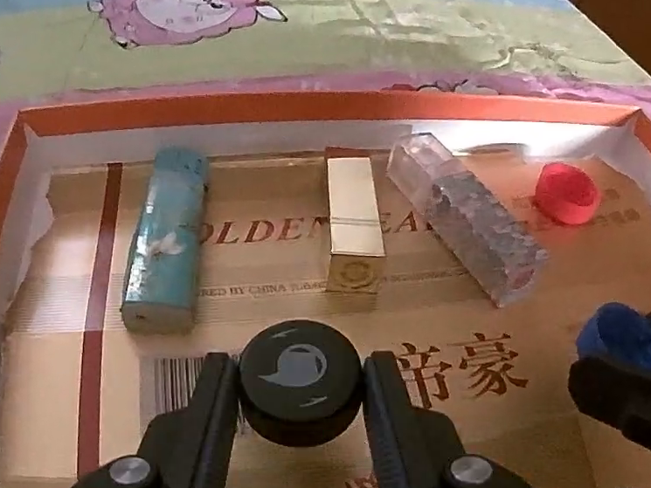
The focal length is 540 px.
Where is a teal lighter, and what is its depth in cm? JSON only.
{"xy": [160, 283], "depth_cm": 16.0}
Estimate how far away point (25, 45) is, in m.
0.294
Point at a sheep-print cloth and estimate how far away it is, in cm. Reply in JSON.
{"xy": [179, 15], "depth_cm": 32.7}
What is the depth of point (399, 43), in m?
0.320
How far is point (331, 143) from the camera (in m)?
0.226
